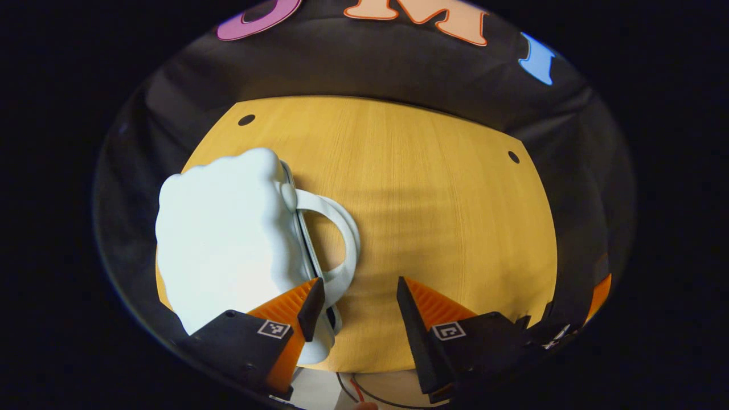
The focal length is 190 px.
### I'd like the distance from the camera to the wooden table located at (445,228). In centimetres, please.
30.5

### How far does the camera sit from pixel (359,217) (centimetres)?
29.8

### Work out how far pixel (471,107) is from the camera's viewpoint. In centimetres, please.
40.2

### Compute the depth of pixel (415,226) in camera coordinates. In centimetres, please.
30.1

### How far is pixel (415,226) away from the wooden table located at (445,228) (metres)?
0.059

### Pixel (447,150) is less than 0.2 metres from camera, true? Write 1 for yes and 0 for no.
0

